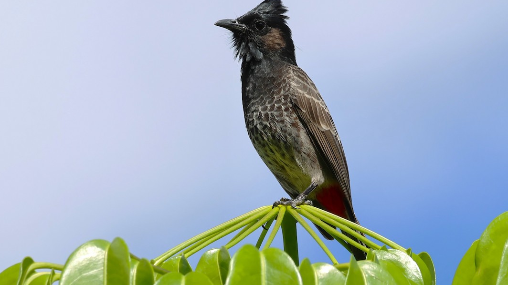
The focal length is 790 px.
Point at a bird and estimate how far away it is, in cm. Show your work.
Pixel: (290, 116)
Endpoints: (249, 11), (356, 258)
Apparent size = √((356 - 249)² + (258 - 11)²) = 269 px
Physical size ≈ 15.8 cm
Depth = focal length · physical size / apparent size = 790 · 15.8 / 269 = 46.4 cm
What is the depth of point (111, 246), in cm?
24.9
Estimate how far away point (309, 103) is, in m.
0.47
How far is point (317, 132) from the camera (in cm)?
46.0
